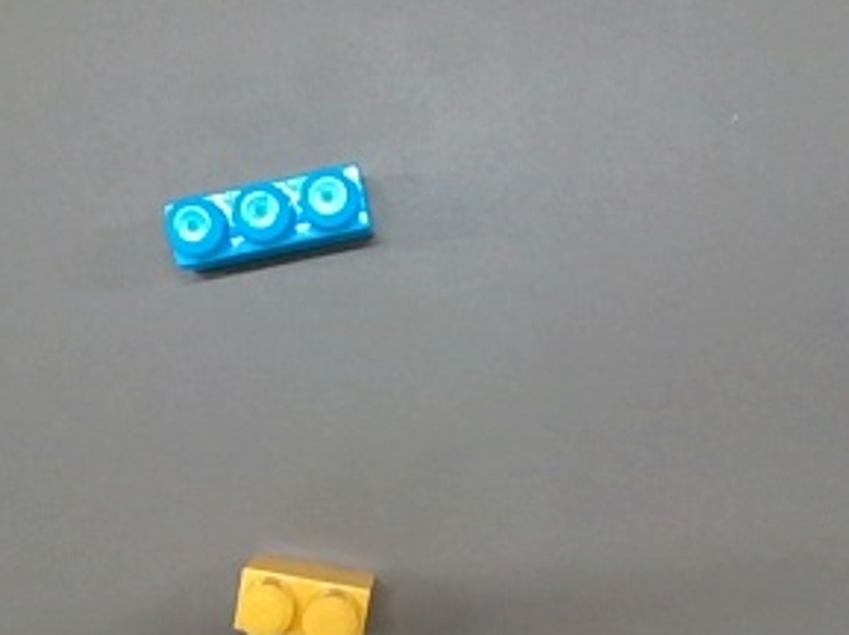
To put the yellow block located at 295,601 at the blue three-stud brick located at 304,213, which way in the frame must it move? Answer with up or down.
up
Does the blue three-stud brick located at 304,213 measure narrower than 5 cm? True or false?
true
